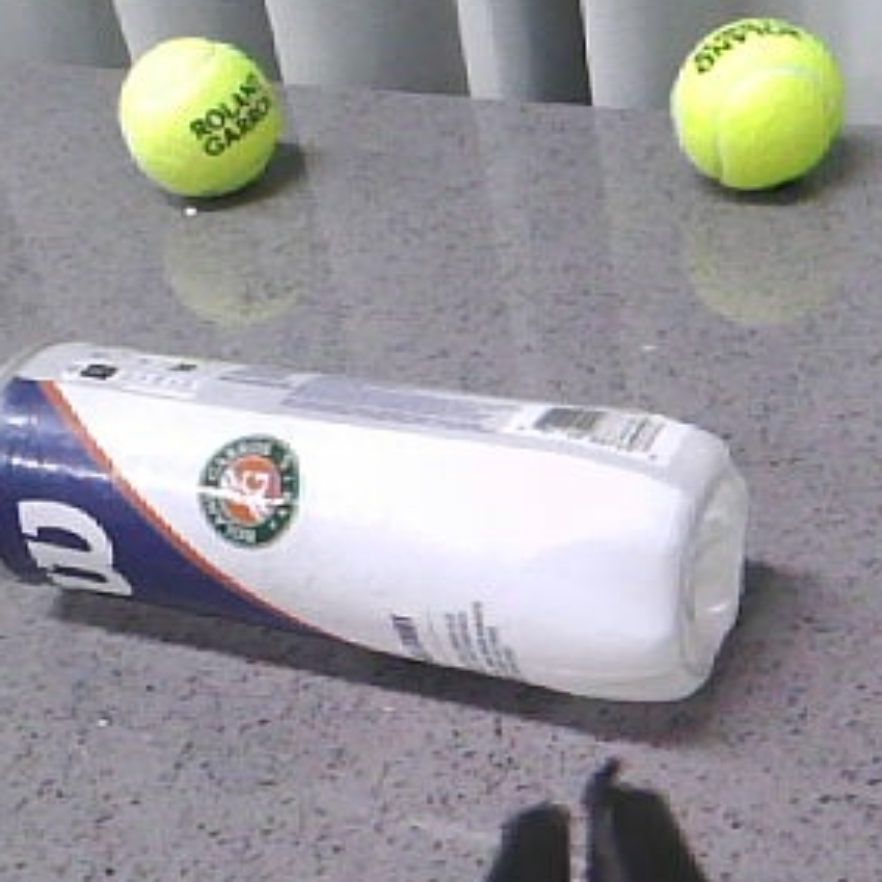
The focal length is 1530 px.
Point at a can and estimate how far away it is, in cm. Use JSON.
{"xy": [540, 543], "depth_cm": 36.0}
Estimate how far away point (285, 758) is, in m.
0.401
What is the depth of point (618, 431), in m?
0.377
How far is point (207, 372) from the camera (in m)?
0.423
